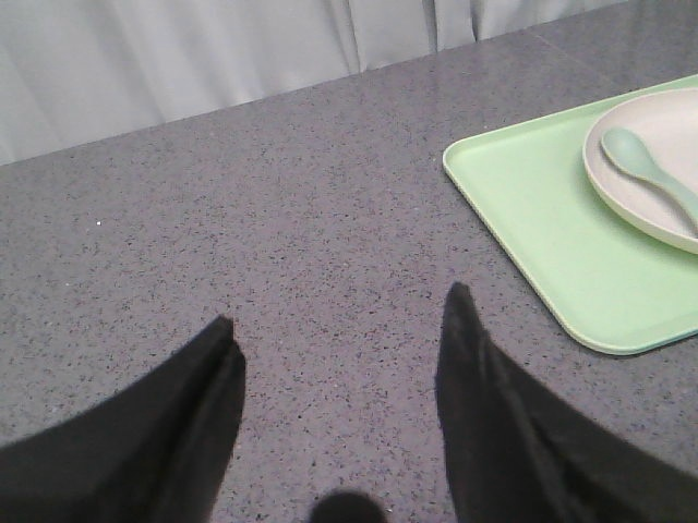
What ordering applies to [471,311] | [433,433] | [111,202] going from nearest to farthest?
[471,311]
[433,433]
[111,202]

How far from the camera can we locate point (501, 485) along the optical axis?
3.32 inches

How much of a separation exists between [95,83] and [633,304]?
23.45 inches

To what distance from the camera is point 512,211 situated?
0.46 m

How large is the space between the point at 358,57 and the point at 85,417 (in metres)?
0.68

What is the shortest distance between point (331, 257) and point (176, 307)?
0.430ft

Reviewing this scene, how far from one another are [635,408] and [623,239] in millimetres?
147

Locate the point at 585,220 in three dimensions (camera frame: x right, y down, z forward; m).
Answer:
(0.191, -0.014, 0.438)

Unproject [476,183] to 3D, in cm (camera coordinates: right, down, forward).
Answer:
(11.6, -4.9, 49.2)

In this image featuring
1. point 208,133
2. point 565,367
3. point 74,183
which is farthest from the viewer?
point 208,133

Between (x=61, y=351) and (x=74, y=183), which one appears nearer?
(x=61, y=351)

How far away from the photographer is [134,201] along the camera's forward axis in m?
0.56

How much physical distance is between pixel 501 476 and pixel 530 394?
1.3 cm

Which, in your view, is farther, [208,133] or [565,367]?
[208,133]

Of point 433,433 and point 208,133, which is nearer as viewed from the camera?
point 433,433

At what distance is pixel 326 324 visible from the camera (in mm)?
396

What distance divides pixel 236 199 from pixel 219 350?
44.2cm

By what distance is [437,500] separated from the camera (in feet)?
0.97

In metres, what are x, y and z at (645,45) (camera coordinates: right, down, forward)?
(0.357, -0.232, 0.652)

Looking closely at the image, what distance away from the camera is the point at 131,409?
7.8 cm

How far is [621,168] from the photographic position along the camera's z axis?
0.46 metres

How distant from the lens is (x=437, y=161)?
1.743 feet

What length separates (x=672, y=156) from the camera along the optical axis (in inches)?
18.85
